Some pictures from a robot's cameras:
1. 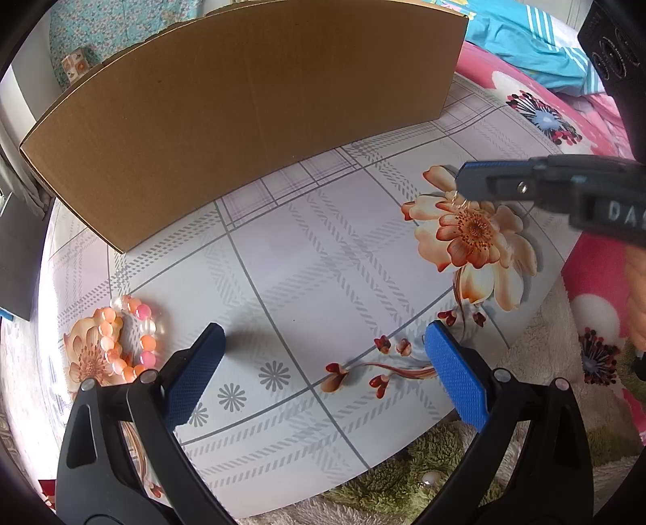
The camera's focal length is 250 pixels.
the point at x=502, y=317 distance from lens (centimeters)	11.5
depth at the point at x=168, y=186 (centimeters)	12.1
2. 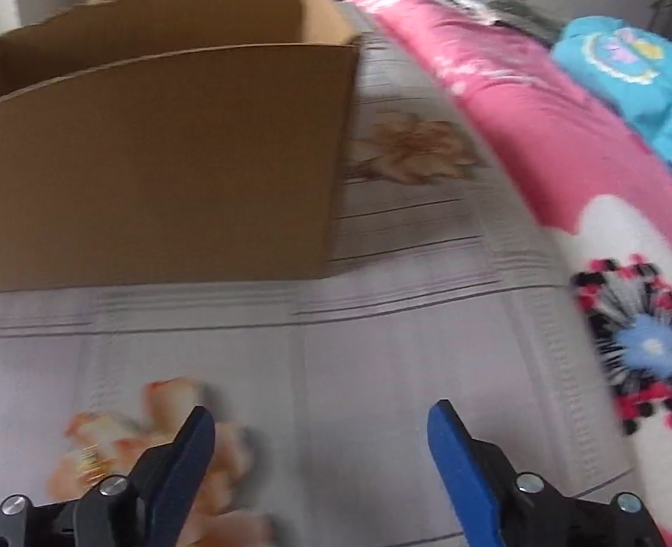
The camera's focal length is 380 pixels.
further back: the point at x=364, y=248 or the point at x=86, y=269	point at x=364, y=248
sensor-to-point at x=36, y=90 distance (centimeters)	7.3
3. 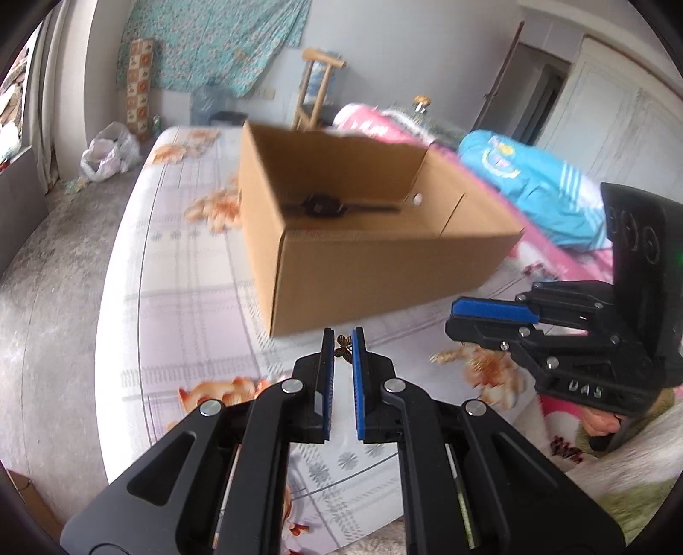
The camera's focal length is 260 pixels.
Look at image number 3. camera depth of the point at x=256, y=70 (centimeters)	141.9
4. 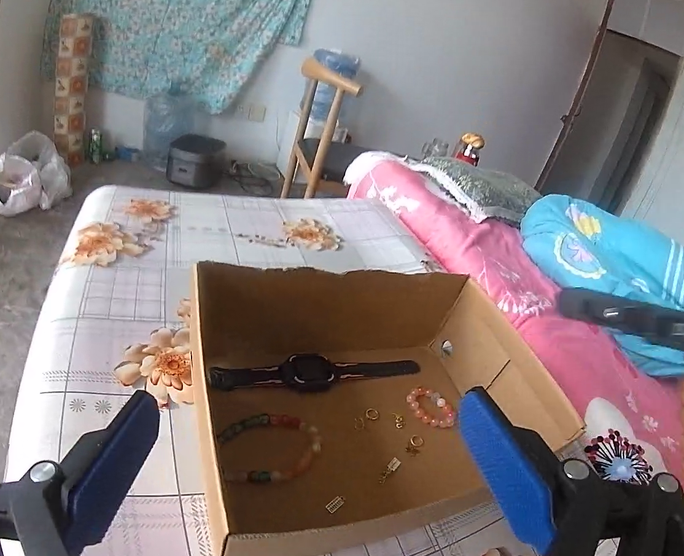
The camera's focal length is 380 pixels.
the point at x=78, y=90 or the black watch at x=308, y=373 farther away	point at x=78, y=90
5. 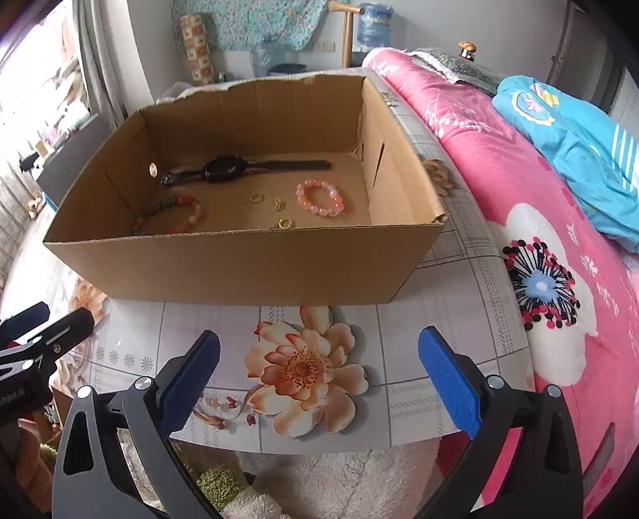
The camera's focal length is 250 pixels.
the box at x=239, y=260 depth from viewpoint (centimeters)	13.0
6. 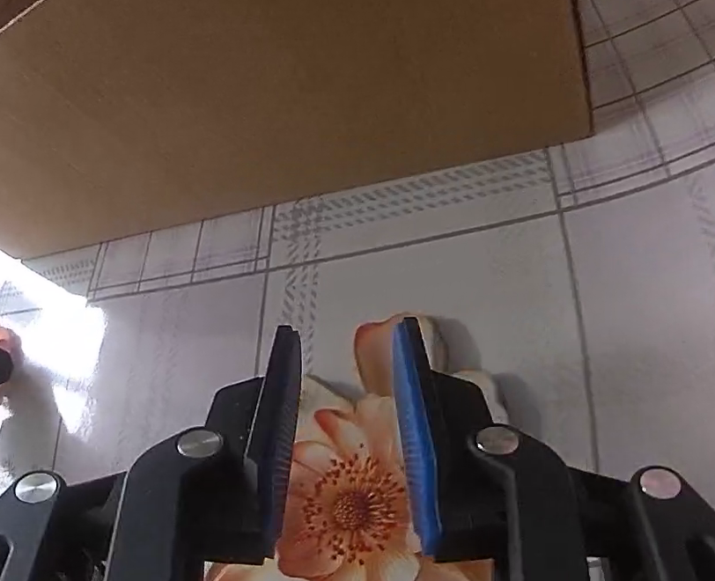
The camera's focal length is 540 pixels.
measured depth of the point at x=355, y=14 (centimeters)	11.5
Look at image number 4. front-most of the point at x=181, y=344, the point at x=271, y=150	point at x=181, y=344
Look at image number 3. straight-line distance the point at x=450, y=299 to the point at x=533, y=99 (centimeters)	390.7
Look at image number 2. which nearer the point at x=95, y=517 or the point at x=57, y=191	point at x=95, y=517
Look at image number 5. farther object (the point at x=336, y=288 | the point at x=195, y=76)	point at x=195, y=76
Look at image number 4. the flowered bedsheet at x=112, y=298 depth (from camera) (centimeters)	36.9
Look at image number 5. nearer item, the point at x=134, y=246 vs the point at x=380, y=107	point at x=134, y=246
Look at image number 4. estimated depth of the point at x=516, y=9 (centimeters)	190.0
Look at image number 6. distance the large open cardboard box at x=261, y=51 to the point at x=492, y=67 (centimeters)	6.1
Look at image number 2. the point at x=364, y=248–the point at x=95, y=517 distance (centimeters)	15.8
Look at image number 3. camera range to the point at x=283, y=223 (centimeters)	14.2
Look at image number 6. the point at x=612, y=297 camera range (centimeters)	13.3
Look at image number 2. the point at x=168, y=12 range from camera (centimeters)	22.4
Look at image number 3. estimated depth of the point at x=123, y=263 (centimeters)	21.0
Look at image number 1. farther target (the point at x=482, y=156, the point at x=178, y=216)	point at x=482, y=156
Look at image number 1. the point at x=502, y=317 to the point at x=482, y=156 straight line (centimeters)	14.2
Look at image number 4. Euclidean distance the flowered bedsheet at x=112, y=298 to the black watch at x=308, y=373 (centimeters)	23.8
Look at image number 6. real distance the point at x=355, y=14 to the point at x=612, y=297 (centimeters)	9.8
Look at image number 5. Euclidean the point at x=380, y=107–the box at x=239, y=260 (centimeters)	17.9
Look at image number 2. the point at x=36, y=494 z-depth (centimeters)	9.3
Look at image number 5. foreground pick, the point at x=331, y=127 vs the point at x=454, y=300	point at x=454, y=300
